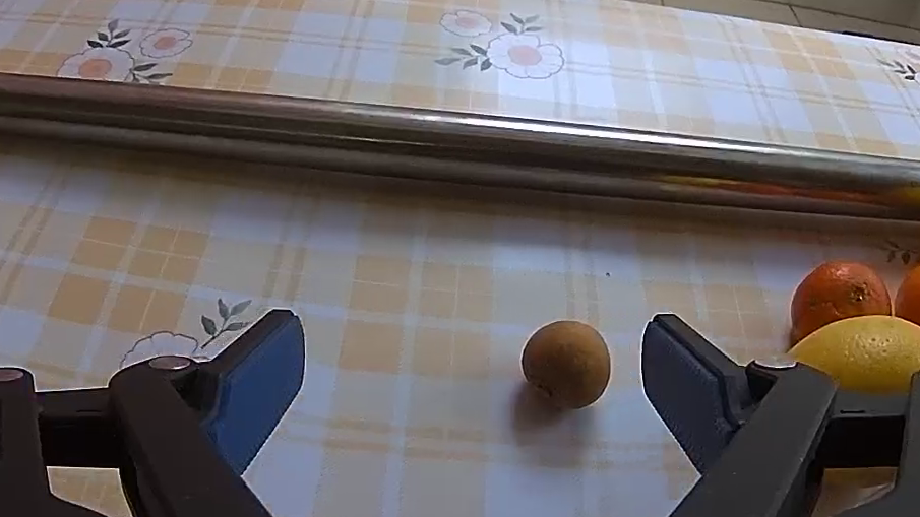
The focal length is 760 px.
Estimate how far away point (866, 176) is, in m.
0.293
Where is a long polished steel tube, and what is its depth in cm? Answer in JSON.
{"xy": [238, 126], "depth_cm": 28.4}
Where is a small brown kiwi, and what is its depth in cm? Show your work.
Location: (565, 356)
Edges: (542, 393), (596, 330)
Size in pixels = sqrt((596 - 542)^2 + (393 - 330)^2) = 83 px
Physical size ≈ 2.6 cm
Depth = focal length * physical size / size in pixels = 760 * 2.6 / 83 = 23.8 cm
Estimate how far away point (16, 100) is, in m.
0.280
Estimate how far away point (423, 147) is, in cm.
28.8
